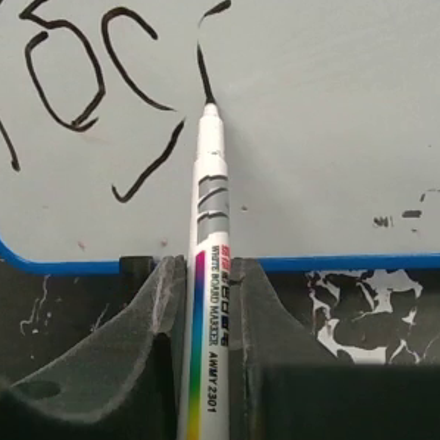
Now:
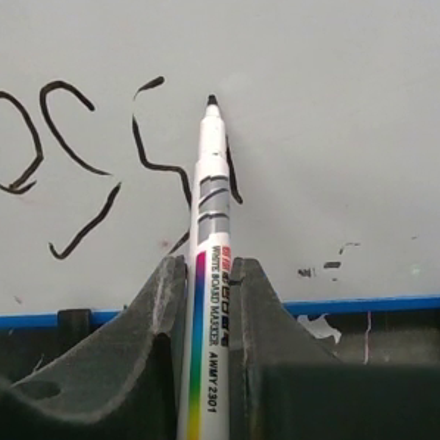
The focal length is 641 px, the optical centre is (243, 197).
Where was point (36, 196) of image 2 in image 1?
[98, 134]
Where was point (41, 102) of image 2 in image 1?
[103, 30]
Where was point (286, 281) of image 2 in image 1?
[358, 232]
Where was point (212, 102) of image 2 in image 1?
[282, 28]
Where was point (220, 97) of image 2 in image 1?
[290, 23]
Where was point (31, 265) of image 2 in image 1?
[94, 208]
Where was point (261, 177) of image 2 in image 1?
[333, 113]
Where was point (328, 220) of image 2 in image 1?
[410, 161]
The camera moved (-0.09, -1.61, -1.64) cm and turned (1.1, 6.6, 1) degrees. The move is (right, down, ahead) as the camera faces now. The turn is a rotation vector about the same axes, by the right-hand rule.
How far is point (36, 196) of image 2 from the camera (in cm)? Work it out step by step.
Match in image 1: (98, 134)
Lens distortion: small
With the camera's turn undone = (98, 134) rotated by (-1.1, -6.6, -1) degrees = (17, 148)
Disparity in y = 148 - 196 = -48 px
Pixels from centre = 148 - 197 = -49 px
Depth = (focal length * move down - pixels from centre * move ahead) / disparity = (641 * (-1.61) - (-49) * (-1.64)) / (-48) = (-1032.01 - 80.36) / (-48) = -1112.37 / (-48) = 23.2 cm
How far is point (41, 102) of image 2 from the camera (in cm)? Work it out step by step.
Match in image 1: (103, 30)
Lens distortion: small
With the camera's turn undone = (103, 30) rotated by (-1.1, -6.6, -1) degrees = (21, 41)
Disparity in y = 41 - 102 = -61 px
Pixels from centre = 41 - 197 = -156 px
Depth = (focal length * move down - pixels from centre * move ahead) / disparity = (641 * (-1.61) - (-156) * (-1.64)) / (-61) = (-1032.01 - 255.84) / (-61) = -1287.85 / (-61) = 21.1 cm
